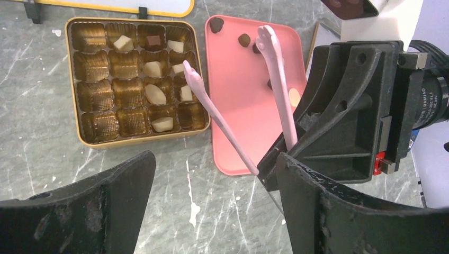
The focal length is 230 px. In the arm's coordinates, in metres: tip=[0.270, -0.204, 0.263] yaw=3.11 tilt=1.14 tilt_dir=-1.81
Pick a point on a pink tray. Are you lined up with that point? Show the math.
Pink tray: at (242, 97)
Going straight down, the gripper lands at: (158, 167)
Offset right in the picture ~ 0.147 m
Offset up in the picture ~ 0.138 m
Picture right, in the arm's axes = (cos(yaw), sin(yaw)) = (cos(3.11), sin(3.11)) = (-1.000, 0.032)
Picture up, in the arm's axes = (-sin(yaw), cos(yaw)) = (-0.032, -1.000)
Move = offset right * picture right + offset up * picture up = 0.147 * (-1.000, 0.032) + 0.138 * (-0.032, -1.000) = (-0.151, -0.133) m
New position = tip + move = (0.270, -0.204) + (-0.151, -0.133) = (0.119, -0.337) m
Distance to move = sqrt((-0.151)**2 + (-0.133)**2) = 0.201 m
Lined up (within 0.02 m)? 0.201 >= 0.02, so no
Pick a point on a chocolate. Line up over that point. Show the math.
Chocolate: at (215, 23)
Going straight down, the gripper lands at: (158, 167)
Offset right in the picture ~ 0.082 m
Offset up in the picture ~ 0.271 m
Picture right, in the arm's axes = (cos(yaw), sin(yaw)) = (cos(3.11), sin(3.11)) = (-1.000, 0.032)
Picture up, in the arm's axes = (-sin(yaw), cos(yaw)) = (-0.032, -1.000)
Move = offset right * picture right + offset up * picture up = 0.082 * (-1.000, 0.032) + 0.271 * (-0.032, -1.000) = (-0.091, -0.268) m
New position = tip + move = (0.270, -0.204) + (-0.091, -0.268) = (0.179, -0.472) m
Distance to move = sqrt((-0.091)**2 + (-0.268)**2) = 0.283 m
Lined up before the move (within 0.02 m)? 0.283 >= 0.02, so no
